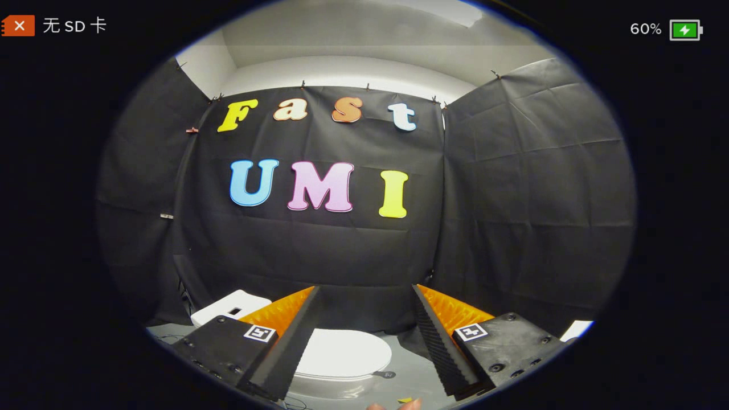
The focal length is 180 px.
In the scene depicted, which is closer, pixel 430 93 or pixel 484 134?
pixel 484 134

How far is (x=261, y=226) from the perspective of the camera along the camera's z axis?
943 mm

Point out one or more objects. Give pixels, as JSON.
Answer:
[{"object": "white toilet lid", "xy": [342, 353]}, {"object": "white tank", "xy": [227, 308]}]

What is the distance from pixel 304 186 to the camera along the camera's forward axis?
1.016 metres

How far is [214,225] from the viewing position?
0.858 m

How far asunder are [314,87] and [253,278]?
166.2 centimetres

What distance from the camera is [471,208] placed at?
96.4 cm

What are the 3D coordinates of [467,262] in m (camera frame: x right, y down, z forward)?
(0.577, 0.369, 0.923)

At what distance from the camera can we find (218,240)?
0.858 metres

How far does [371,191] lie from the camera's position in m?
1.090

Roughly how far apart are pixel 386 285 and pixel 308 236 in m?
0.594

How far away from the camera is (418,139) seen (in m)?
1.201

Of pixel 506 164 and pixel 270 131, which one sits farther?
pixel 270 131

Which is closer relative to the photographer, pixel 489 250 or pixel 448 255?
pixel 489 250

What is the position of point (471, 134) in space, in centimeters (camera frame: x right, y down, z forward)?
(67.7, -55.9, 98.6)

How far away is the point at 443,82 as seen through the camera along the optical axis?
1.375 m

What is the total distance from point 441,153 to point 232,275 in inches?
69.48

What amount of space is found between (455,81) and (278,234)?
7.872 ft
